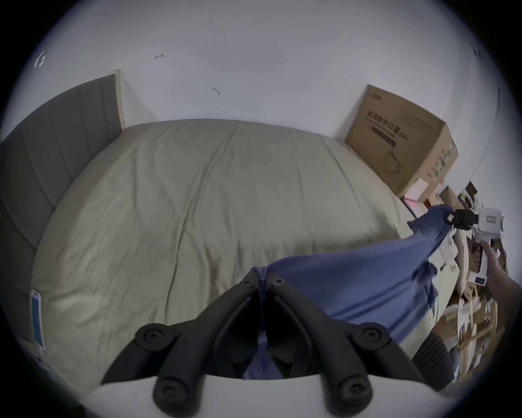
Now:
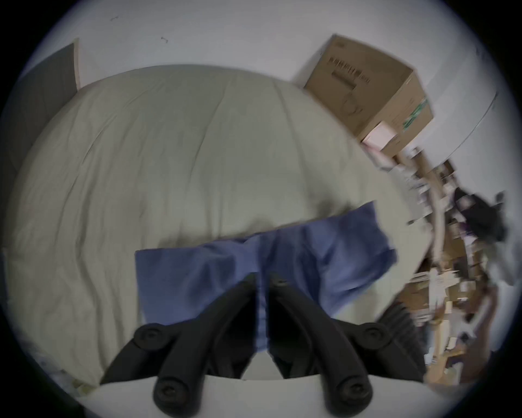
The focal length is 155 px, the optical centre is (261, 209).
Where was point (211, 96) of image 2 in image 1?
[288, 172]
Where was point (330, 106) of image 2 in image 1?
[372, 163]
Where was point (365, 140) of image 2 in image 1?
[405, 196]
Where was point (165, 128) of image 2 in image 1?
[267, 217]
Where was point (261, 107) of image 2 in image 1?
[331, 183]
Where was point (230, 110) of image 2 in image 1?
[312, 192]
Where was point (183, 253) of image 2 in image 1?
hidden
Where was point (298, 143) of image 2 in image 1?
[367, 223]
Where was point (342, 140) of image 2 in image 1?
[390, 204]
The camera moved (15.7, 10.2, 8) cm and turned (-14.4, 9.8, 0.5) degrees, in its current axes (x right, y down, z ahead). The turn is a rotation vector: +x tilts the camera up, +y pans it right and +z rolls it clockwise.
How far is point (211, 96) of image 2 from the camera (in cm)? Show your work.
Same point in image 1: (288, 172)
Lens distortion: too large to triangulate
Depth by eye ~ 36.8 cm
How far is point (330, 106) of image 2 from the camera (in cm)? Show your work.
Same point in image 1: (372, 163)
Lens distortion: too large to triangulate
Depth by eye ~ 69.0 cm
